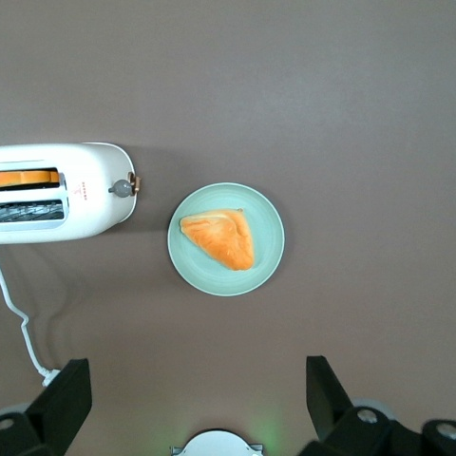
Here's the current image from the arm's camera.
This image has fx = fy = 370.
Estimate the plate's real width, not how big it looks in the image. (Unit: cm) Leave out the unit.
20

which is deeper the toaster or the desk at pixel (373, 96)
desk

